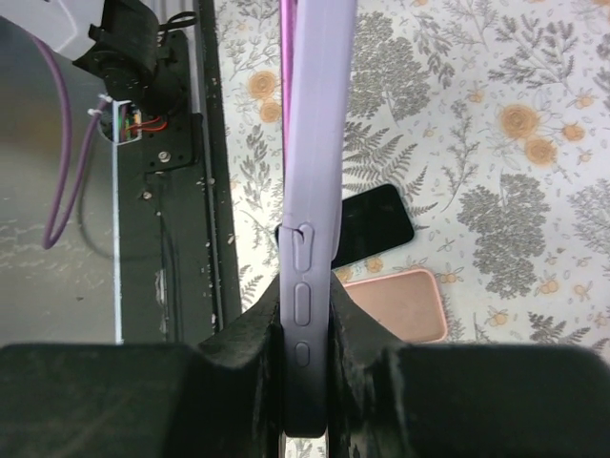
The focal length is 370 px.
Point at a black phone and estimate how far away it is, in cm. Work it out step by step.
Pixel: (376, 223)
Opposite edges: (353, 197), (375, 254)
Span in pixels = √((375 - 353)² + (254 - 197)²) = 61 px
Real span ≈ 6.8 cm
Distance = focal length × real span / span in pixels = 370 × 6.8 / 61 = 41.2 cm
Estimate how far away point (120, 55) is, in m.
0.360
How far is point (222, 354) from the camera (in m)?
0.070
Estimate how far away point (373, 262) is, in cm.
40.7
